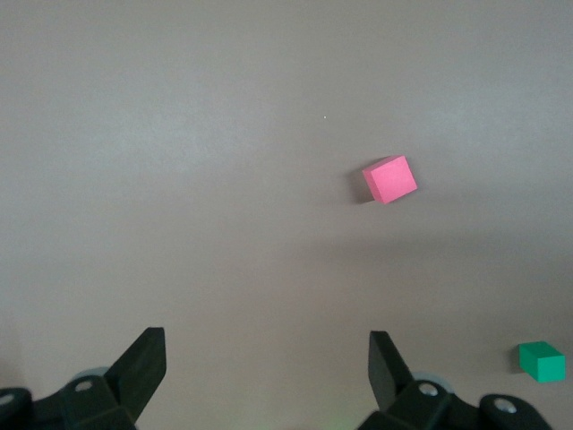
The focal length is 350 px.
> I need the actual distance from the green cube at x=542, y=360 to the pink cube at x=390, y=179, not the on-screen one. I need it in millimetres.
444
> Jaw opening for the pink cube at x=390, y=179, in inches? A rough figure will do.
3
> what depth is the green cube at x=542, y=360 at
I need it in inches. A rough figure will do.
25
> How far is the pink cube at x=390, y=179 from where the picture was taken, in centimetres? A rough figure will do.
56
